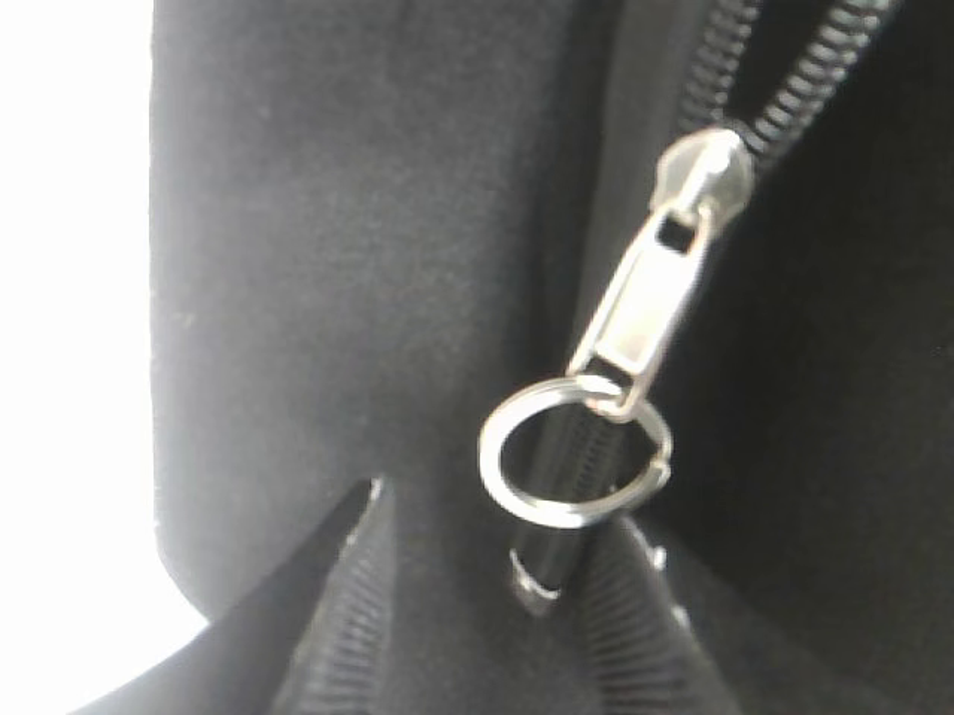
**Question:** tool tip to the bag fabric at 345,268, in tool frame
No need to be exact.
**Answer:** 24 millimeters to the left, 42 millimeters up and 11 millimeters forward, gripper frame.

